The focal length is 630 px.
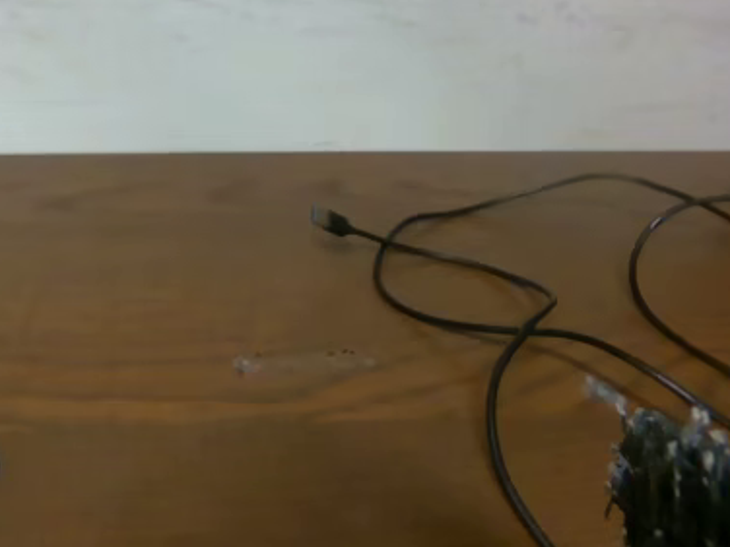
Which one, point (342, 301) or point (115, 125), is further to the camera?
point (115, 125)

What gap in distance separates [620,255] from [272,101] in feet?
1.067

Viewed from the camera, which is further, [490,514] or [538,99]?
[538,99]

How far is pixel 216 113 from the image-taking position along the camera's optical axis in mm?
579

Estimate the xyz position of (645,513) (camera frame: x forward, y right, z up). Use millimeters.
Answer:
(93, 38, -33)

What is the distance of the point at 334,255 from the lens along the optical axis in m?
0.457

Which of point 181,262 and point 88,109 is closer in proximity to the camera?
point 181,262

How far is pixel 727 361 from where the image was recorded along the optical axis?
40.3 centimetres

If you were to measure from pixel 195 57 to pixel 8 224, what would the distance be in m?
0.221

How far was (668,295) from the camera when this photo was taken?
1.497 ft

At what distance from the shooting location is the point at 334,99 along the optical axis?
594mm

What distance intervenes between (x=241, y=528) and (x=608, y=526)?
0.161 m

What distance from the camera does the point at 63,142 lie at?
56.6cm

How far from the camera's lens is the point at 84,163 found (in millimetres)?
546

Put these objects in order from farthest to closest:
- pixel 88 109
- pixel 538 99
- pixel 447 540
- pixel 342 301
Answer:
pixel 538 99, pixel 88 109, pixel 342 301, pixel 447 540

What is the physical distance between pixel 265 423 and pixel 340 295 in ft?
0.395

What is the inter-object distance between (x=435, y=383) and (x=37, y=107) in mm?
443

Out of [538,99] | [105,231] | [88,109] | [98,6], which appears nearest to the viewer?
[105,231]

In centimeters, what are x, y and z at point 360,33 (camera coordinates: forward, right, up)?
(56.4, -0.5, 21.6)

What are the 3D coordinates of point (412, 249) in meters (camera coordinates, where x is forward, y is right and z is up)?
(0.470, 0.033, 0.018)

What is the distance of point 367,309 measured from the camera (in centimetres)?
40.7

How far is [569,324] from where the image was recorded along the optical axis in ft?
1.365

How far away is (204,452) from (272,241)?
0.654 ft
